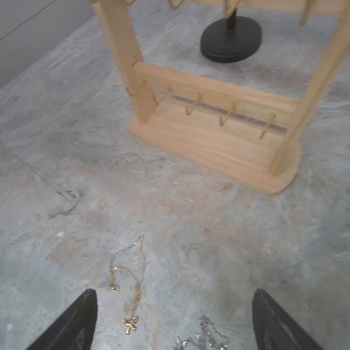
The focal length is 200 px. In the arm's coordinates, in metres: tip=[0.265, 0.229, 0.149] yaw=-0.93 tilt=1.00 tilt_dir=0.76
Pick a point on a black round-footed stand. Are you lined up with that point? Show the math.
Black round-footed stand: at (231, 41)
Where the gripper would land if it went straight down: (196, 302)
Offset right in the image ~ 0.090 m
Offset up in the image ~ 0.406 m
Image right, in the arm's axes = (cos(yaw), sin(yaw)) = (cos(-0.93), sin(-0.93)) = (0.598, -0.802)
Image up, in the arm's axes = (-sin(yaw), cos(yaw)) = (0.802, 0.598)
Move = offset right * image right + offset up * image up = 0.090 * (0.598, -0.802) + 0.406 * (0.802, 0.598) = (0.379, 0.171) m
Target = tip + move = (0.265, 0.229) + (0.379, 0.171) = (0.644, 0.400) m
Distance to move = sqrt(0.379**2 + 0.171**2) = 0.416 m
Lined up (within 0.02 m)? 0.416 >= 0.02, so no
